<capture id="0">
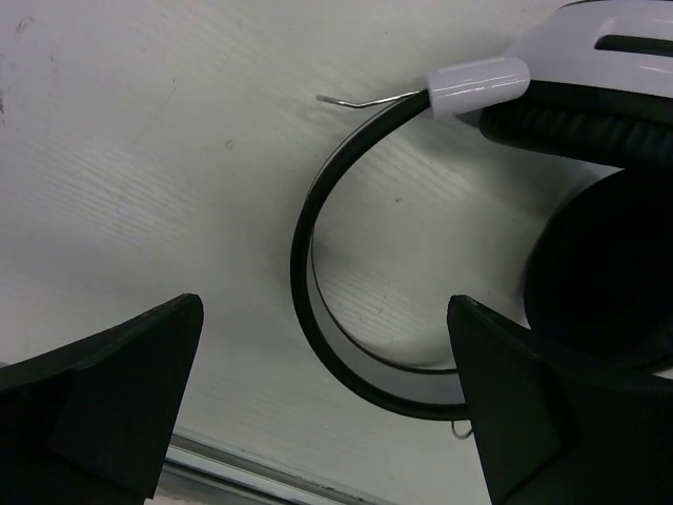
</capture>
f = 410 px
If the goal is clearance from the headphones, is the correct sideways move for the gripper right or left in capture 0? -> left
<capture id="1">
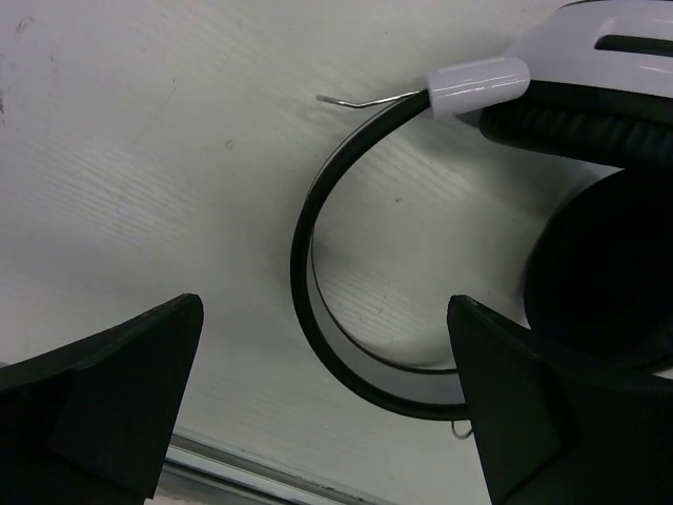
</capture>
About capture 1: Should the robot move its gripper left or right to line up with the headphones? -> right
